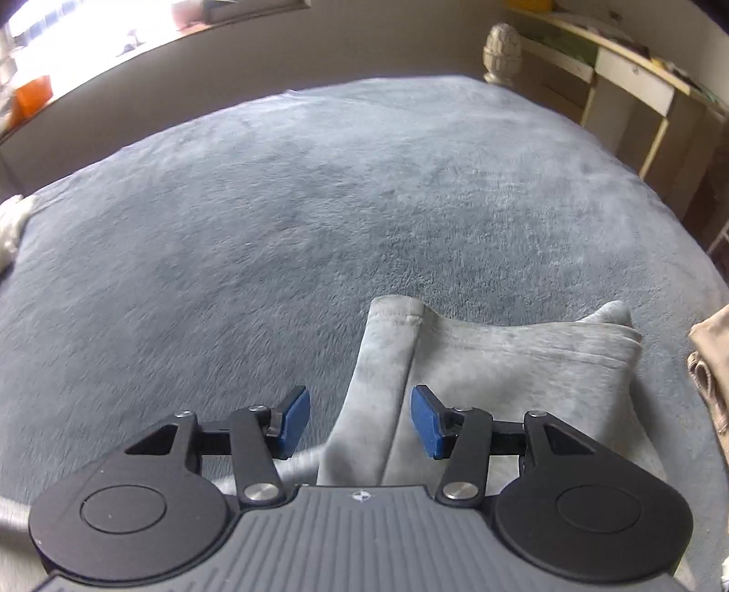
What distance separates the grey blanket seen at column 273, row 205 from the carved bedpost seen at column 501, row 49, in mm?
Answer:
603
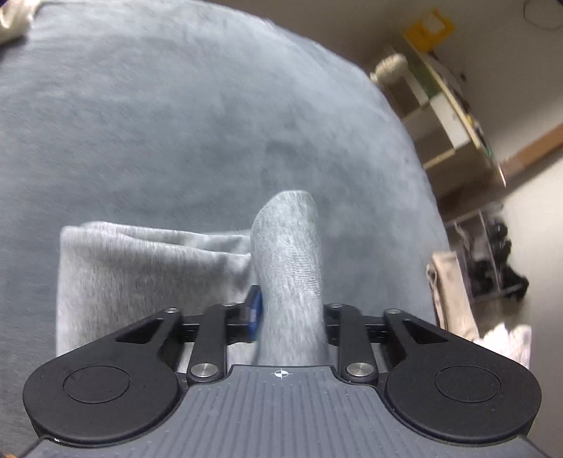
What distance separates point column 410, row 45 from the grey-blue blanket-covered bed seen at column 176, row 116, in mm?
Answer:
1331
